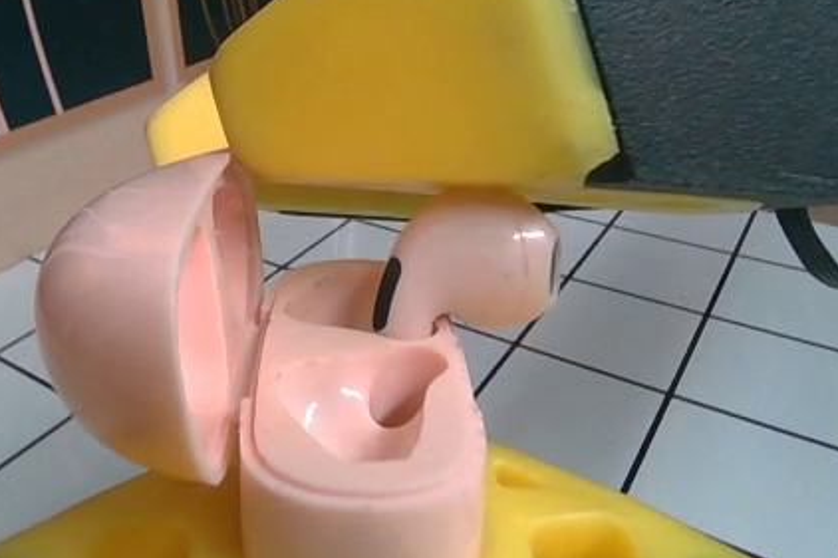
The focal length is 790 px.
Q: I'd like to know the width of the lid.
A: 2.3 cm
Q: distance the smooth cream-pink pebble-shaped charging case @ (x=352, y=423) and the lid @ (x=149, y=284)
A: 2.3 cm
